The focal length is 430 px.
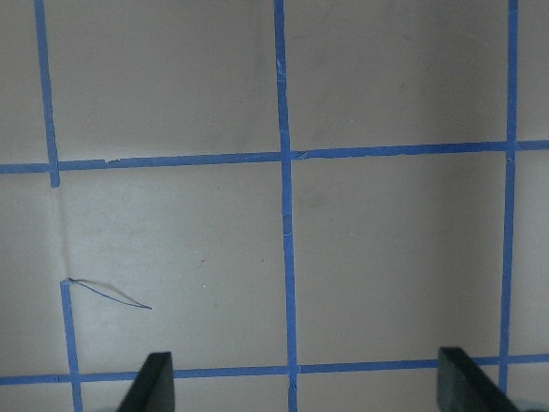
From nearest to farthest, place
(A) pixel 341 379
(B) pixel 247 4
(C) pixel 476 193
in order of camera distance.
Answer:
1. (B) pixel 247 4
2. (C) pixel 476 193
3. (A) pixel 341 379

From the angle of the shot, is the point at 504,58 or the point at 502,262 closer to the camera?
the point at 504,58

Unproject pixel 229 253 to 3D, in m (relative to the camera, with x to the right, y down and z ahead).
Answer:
(-0.049, 0.052, 0.473)

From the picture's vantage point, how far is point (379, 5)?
43.6 cm

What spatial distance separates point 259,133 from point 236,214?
0.294 ft

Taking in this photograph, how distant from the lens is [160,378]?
0.425 feet

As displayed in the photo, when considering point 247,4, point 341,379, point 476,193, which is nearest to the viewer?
point 247,4

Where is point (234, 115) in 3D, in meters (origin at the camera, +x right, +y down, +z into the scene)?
(-0.042, -0.094, 0.452)

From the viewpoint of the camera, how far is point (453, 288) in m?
0.480

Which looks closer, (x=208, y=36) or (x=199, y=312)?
(x=208, y=36)

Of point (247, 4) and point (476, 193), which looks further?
point (476, 193)

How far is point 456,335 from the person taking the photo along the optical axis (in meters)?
0.488

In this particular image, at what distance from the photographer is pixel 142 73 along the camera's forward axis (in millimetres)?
444

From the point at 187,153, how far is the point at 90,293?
18.9 centimetres

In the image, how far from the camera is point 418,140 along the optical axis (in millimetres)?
456

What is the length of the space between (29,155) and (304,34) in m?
0.314

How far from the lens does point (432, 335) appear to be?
488mm

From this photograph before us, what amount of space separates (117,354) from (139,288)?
81mm

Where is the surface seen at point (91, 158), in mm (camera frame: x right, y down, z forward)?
(-193, -51, 457)

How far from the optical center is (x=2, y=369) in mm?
490

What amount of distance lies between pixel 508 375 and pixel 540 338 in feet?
0.183

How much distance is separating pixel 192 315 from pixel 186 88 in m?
0.246

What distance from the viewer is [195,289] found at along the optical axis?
0.478 meters
